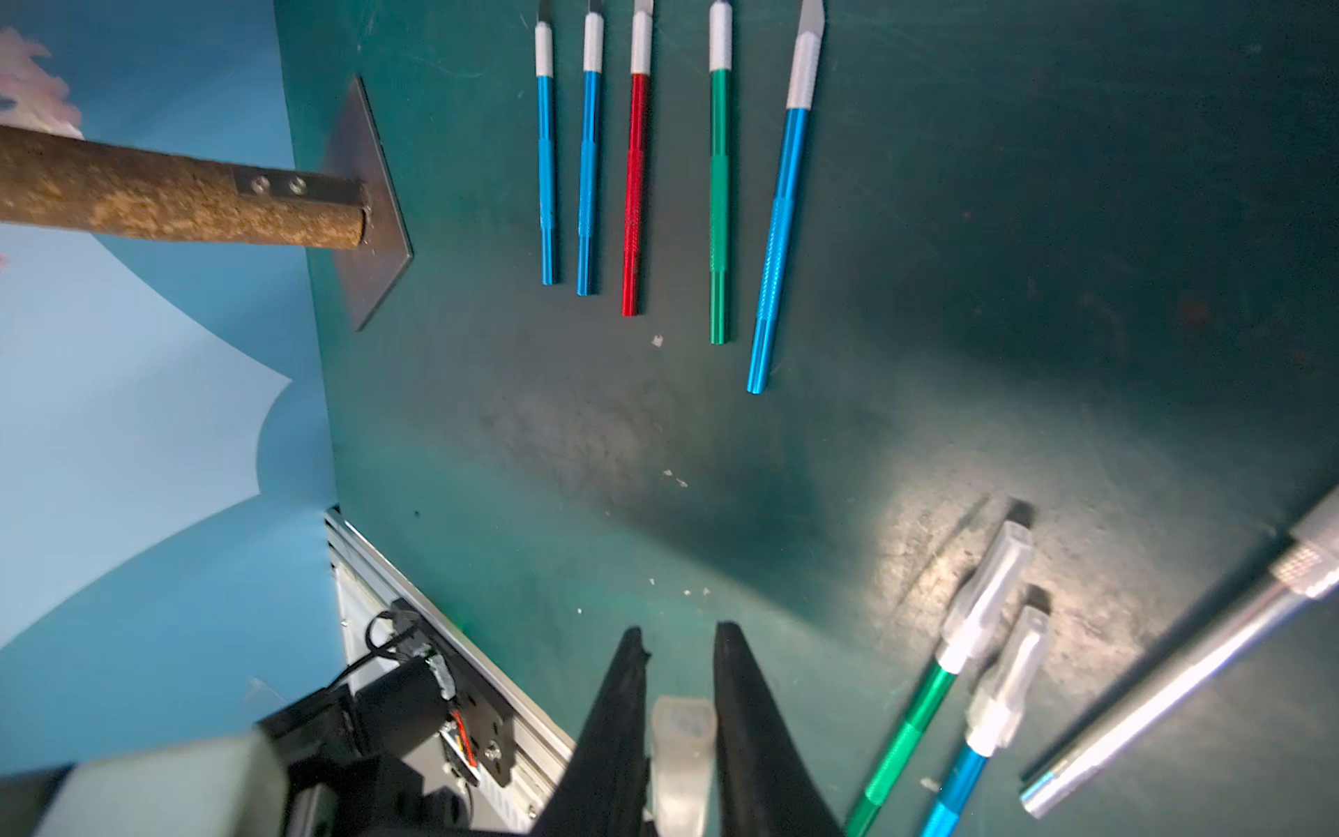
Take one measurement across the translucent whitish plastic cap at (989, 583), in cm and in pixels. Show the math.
Physical size: about 5.1 cm
Opposite edges: (946, 670), (1019, 524)
Size in pixels = sqrt((1019 - 946)^2 + (670 - 524)^2) = 163 px
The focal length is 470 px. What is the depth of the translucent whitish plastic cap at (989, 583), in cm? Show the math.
Depth = focal length * physical size / size in pixels = 470 * 5.1 / 163 = 14.7 cm
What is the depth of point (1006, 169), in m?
0.129
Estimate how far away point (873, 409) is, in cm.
16.0
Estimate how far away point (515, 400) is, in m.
0.291
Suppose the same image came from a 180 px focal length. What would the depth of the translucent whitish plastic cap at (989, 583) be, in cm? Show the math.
Depth = focal length * physical size / size in pixels = 180 * 5.1 / 163 = 5.6 cm
